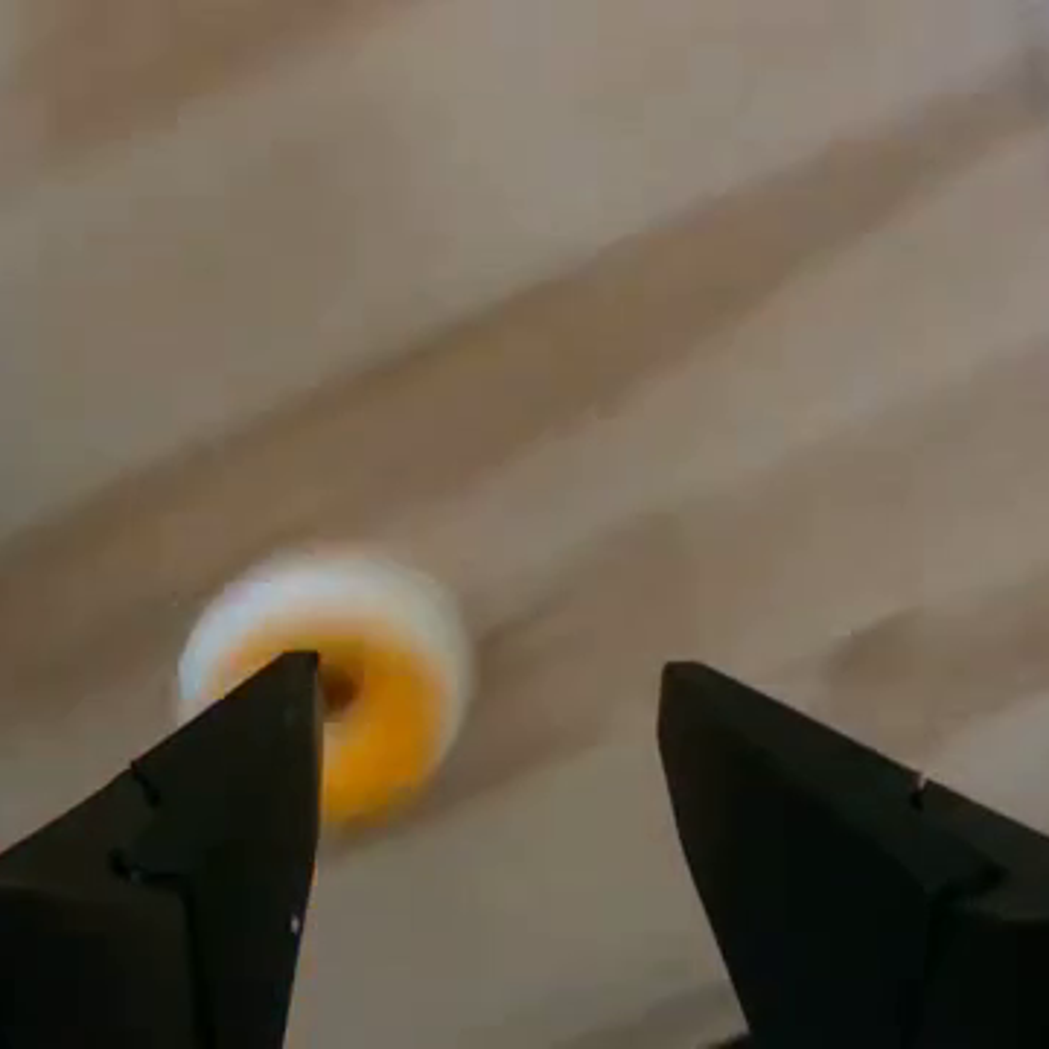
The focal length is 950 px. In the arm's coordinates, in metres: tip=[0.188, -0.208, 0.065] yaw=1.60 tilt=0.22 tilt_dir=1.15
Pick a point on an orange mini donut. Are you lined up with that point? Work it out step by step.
Orange mini donut: pixel (342, 607)
Where the gripper would land: (395, 475)
Error right in the picture ~ -0.012 m
Error up in the picture ~ -0.024 m
Picture right, in the arm's axes = (cos(yaw), sin(yaw)) = (cos(1.60), sin(1.60)) = (-0.029, 1.000)
Picture up, in the arm's axes = (-sin(yaw), cos(yaw)) = (-1.000, -0.029)
Move = error right * picture right + error up * picture up = -0.012 * (-0.029, 1.000) + (-0.024) * (-1.000, -0.029) = (0.024, -0.011) m
Target = tip + move = (0.188, -0.208) + (0.024, -0.011) = (0.212, -0.219) m
Distance to move = sqrt(0.024**2 + (-0.011)**2) = 0.026 m
Lined up (within 0.02 m)? 0.026 >= 0.02, so no
